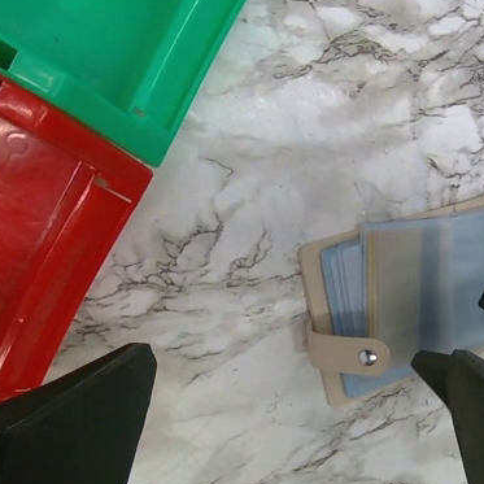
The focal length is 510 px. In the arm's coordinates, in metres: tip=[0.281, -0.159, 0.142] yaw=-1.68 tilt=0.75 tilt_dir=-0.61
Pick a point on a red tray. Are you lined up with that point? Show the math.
Red tray: pixel (17, 201)
Going straight down, the gripper lands at: (201, 283)
Offset right in the image: about -0.078 m
Offset up in the image: about 0.044 m
Image right, in the arm's axes = (cos(yaw), sin(yaw)) = (cos(-1.68), sin(-1.68)) = (-0.109, -0.994)
Image up, in the arm's axes = (-sin(yaw), cos(yaw)) = (0.994, -0.109)
Move = offset right * image right + offset up * image up = -0.078 * (-0.109, -0.994) + 0.044 * (0.994, -0.109) = (0.052, 0.073) m
Target = tip + move = (0.281, -0.159) + (0.052, 0.073) = (0.333, -0.086) m
Distance to move = sqrt(0.052^2 + 0.073^2) = 0.090 m
Lined up (within 0.02 m)? 0.090 >= 0.02, so no
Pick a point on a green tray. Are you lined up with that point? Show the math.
Green tray: pixel (118, 52)
Going straight down, the gripper lands at: (201, 283)
Offset right in the image: about -0.032 m
Offset up in the image: about 0.107 m
Image right, in the arm's axes = (cos(yaw), sin(yaw)) = (cos(-1.68), sin(-1.68)) = (-0.109, -0.994)
Image up, in the arm's axes = (-sin(yaw), cos(yaw)) = (0.994, -0.109)
Move = offset right * image right + offset up * image up = -0.032 * (-0.109, -0.994) + 0.107 * (0.994, -0.109) = (0.110, 0.020) m
Target = tip + move = (0.281, -0.159) + (0.110, 0.020) = (0.391, -0.139) m
Distance to move = sqrt(0.110^2 + 0.020^2) = 0.112 m
Lined up (within 0.02 m)? 0.112 >= 0.02, so no
